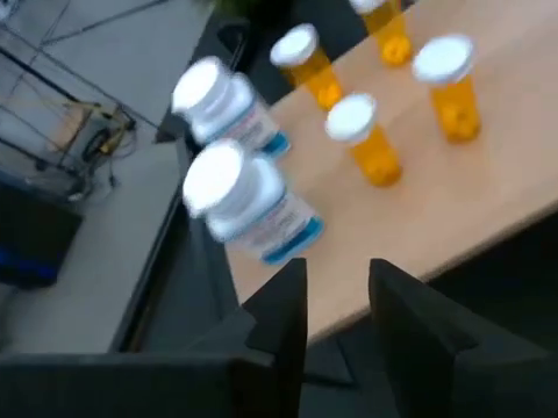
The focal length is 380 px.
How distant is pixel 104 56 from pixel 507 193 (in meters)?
3.665

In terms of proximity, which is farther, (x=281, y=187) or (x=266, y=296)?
(x=281, y=187)

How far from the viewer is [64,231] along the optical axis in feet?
7.419

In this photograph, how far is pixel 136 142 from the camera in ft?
7.870

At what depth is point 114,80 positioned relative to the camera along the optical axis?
292.4 cm

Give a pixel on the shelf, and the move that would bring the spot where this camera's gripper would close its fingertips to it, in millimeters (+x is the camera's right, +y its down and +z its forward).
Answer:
(555,139), offset (132, -57, 84)

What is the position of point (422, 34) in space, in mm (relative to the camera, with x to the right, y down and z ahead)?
(108, -131, 276)

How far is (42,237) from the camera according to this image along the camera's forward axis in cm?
218.3

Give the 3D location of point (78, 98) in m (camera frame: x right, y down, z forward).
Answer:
(-1.410, -0.783, 2.733)

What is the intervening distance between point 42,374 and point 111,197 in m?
2.439

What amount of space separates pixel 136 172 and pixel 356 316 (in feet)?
7.323

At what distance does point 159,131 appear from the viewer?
2.287m

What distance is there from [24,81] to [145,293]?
125.48 inches

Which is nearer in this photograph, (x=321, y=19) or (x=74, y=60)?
(x=321, y=19)

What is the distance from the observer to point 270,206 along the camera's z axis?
20.4 cm

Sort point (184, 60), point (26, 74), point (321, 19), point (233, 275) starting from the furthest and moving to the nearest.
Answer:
1. point (26, 74)
2. point (184, 60)
3. point (321, 19)
4. point (233, 275)

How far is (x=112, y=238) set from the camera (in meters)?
2.099

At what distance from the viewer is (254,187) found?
0.644 ft
